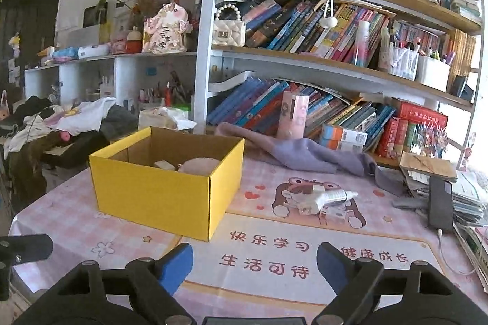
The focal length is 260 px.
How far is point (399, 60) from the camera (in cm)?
61.1
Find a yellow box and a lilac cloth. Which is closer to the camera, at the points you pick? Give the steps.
Yellow box: at (169, 200), depth ~ 38.6 cm
Lilac cloth: at (303, 154), depth ~ 70.8 cm
Depths: 38.6 < 70.8
Answer: yellow box
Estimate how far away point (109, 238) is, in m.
0.378
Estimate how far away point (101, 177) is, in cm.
39.7
